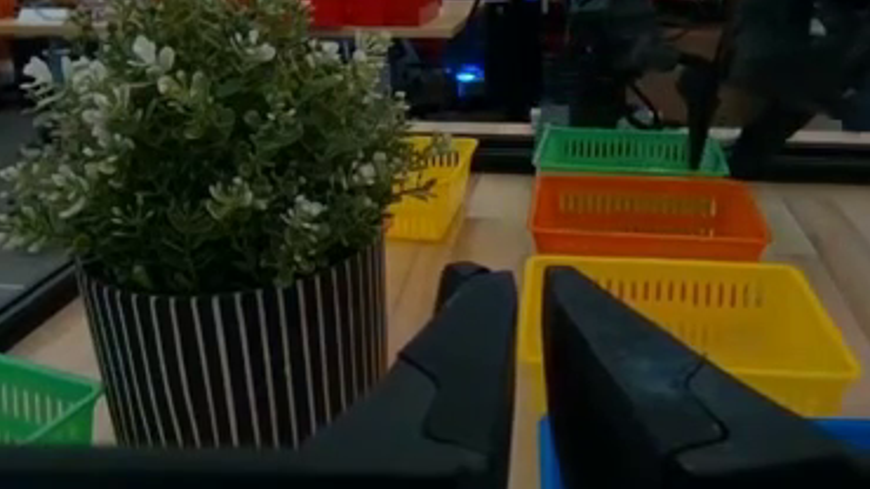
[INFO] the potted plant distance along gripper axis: 16.3 cm
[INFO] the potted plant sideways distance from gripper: Left: 10.1 cm
